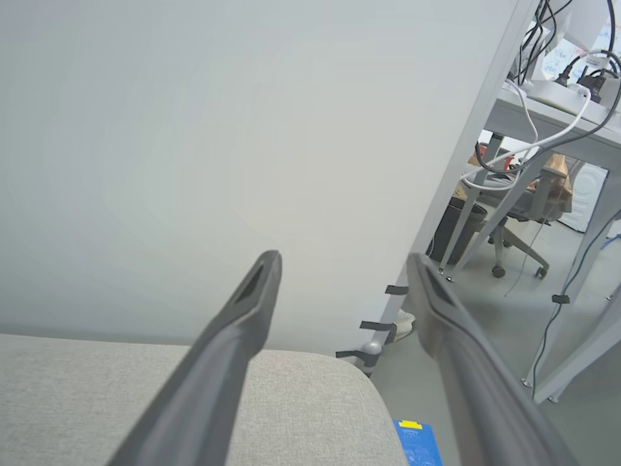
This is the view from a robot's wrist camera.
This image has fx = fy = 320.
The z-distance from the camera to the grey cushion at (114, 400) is 0.31 m.
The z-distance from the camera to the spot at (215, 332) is 0.08 m.
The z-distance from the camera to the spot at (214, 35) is 0.37 m.
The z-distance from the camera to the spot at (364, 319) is 0.62 m.
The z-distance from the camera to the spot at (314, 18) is 0.38 m.
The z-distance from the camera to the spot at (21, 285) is 0.50 m.
